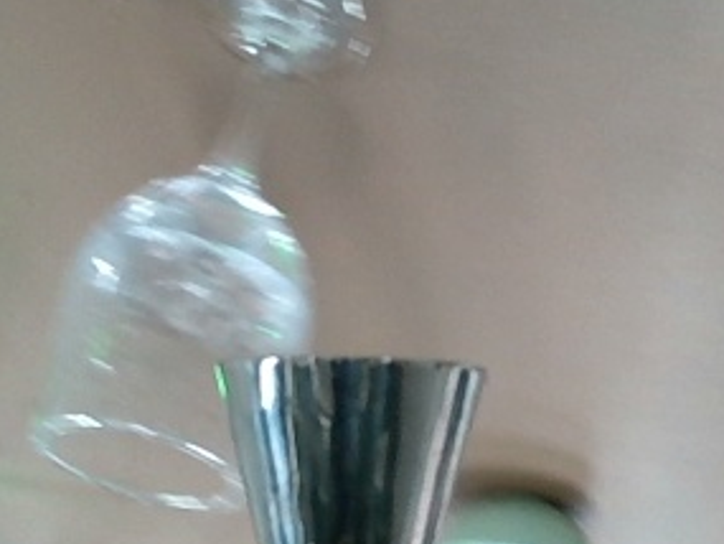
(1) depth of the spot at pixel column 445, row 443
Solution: 13.7 cm
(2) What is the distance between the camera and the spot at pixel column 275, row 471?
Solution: 13.5 cm
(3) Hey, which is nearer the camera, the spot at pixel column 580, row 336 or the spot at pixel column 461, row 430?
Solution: the spot at pixel column 461, row 430
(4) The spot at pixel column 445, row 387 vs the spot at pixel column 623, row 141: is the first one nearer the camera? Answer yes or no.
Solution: yes
